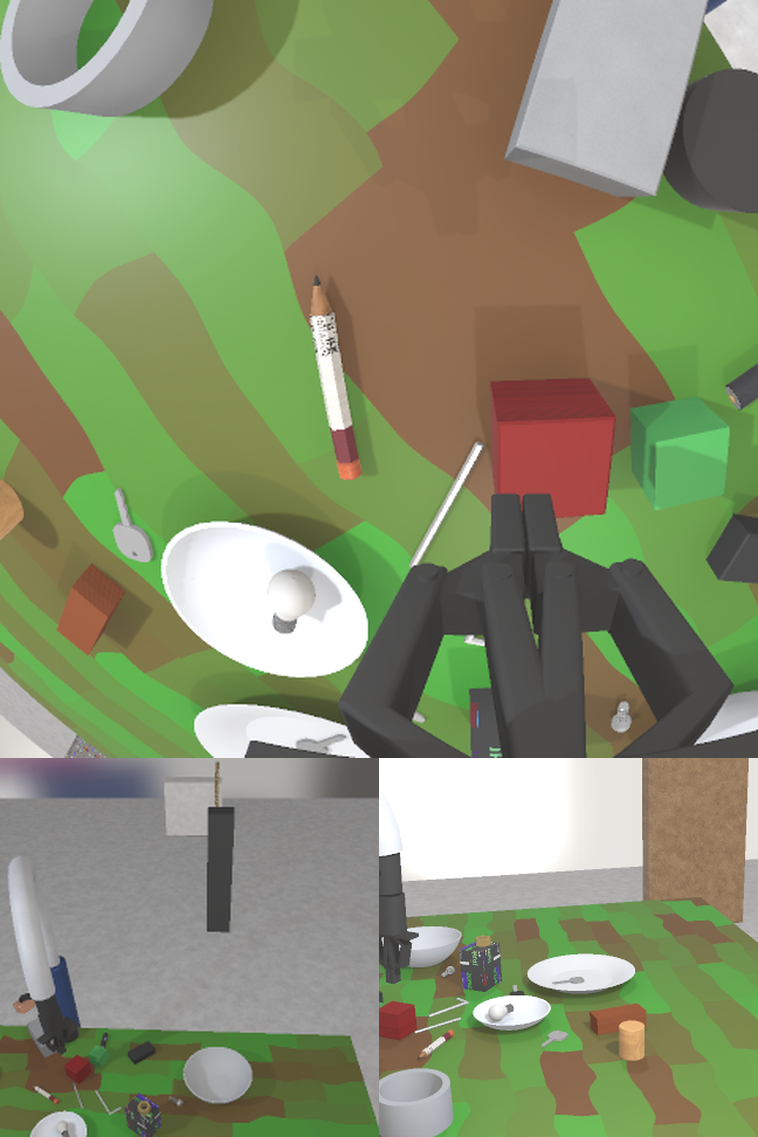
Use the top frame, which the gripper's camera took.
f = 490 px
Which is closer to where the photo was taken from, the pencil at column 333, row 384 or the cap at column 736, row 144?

cap

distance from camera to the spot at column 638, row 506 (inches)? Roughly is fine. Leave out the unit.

9

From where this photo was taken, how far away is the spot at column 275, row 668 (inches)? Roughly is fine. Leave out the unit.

11

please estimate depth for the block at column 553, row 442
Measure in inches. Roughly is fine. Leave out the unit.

7

